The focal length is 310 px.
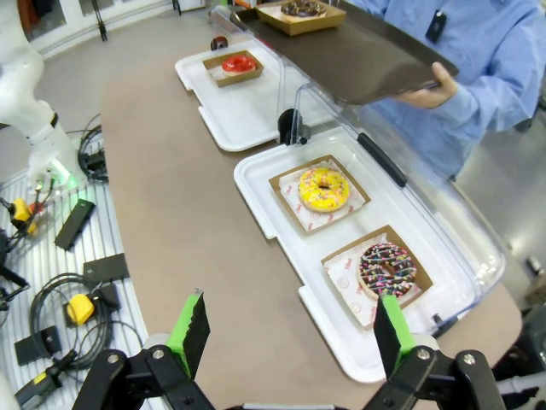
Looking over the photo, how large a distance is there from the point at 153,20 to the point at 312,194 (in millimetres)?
3774

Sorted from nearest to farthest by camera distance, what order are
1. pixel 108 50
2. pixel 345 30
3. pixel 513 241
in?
1. pixel 345 30
2. pixel 513 241
3. pixel 108 50

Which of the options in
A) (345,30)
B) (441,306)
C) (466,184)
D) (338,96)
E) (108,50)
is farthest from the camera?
(108,50)

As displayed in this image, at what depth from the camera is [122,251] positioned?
0.672 metres

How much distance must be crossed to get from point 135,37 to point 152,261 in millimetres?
3386

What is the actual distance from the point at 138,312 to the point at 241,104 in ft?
1.762

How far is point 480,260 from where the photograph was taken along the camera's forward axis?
11.91 inches

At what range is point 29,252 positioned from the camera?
66.4cm

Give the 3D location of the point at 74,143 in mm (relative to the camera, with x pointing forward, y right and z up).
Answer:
(866, -663, 232)

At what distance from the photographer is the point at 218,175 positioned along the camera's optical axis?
60.8cm

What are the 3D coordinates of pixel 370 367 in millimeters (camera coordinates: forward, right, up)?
(395, 141, -225)

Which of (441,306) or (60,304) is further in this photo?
(60,304)

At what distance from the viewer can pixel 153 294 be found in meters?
0.474

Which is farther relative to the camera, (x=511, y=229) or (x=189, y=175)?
(x=511, y=229)

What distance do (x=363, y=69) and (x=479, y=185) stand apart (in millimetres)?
1805

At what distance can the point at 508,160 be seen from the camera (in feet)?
6.188

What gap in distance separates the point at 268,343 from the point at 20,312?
659 millimetres

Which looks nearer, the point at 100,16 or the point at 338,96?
the point at 338,96

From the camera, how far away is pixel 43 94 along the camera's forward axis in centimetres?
233.9

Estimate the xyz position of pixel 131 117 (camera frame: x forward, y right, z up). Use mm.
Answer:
(727, -371, 249)

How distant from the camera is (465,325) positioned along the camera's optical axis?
431 mm

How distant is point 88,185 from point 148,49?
2.502 metres

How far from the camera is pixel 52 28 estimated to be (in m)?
2.602
